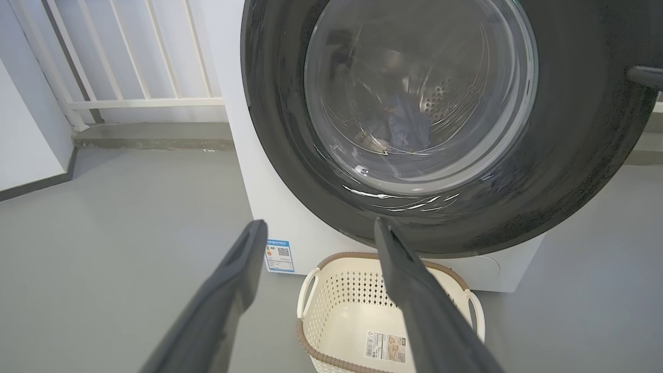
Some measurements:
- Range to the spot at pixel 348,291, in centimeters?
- 59.2 cm
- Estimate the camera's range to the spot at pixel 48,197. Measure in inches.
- 42.7 in
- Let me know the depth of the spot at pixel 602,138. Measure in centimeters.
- 32.7 cm
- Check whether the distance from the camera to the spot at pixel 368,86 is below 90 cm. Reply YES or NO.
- YES
